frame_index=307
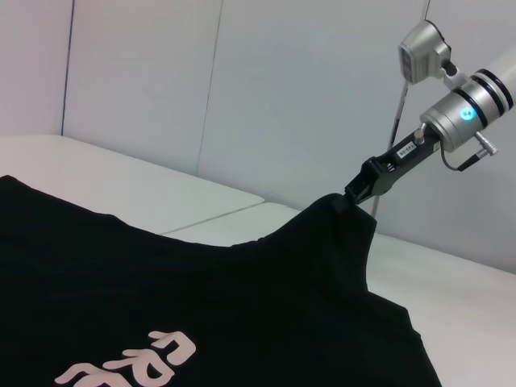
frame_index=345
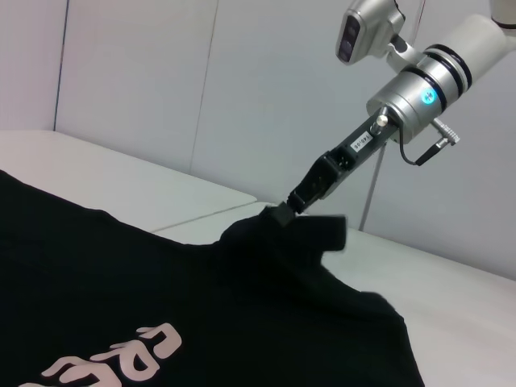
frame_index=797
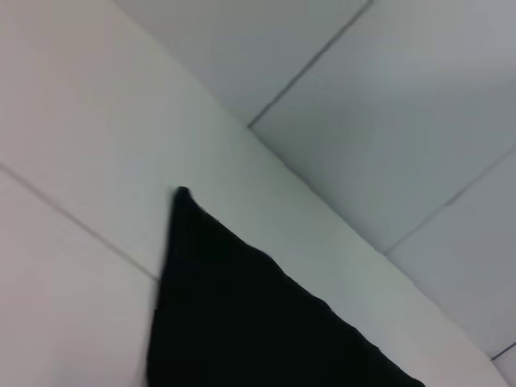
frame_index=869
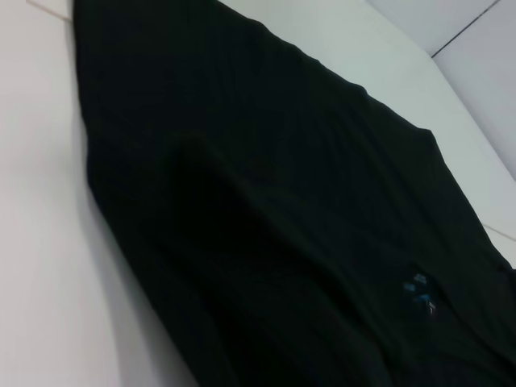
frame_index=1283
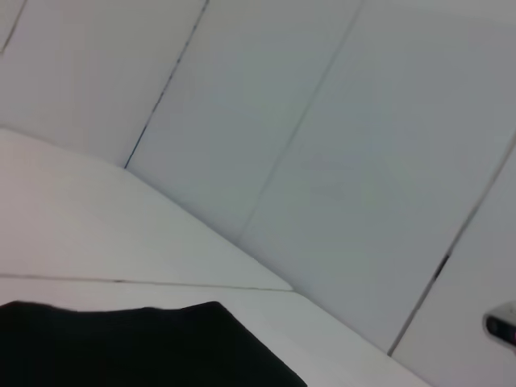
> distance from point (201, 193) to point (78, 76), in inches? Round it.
14
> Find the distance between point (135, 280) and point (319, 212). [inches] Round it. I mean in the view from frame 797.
22
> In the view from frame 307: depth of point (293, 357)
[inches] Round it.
16
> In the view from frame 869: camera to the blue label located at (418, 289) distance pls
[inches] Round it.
15
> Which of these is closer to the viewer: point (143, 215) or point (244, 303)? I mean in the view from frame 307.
point (244, 303)
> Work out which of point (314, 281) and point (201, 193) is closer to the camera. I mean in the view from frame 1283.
point (314, 281)
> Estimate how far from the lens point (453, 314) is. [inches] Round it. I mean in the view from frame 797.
40
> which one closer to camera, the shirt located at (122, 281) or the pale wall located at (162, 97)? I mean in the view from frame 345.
shirt
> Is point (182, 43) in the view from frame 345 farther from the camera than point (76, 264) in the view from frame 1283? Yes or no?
yes
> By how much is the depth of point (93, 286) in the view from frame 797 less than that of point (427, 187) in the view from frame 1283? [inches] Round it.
22
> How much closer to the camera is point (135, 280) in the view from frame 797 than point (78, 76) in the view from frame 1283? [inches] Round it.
28
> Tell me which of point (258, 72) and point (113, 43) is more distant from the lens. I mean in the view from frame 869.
point (258, 72)
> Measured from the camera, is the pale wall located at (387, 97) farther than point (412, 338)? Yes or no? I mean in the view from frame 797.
yes
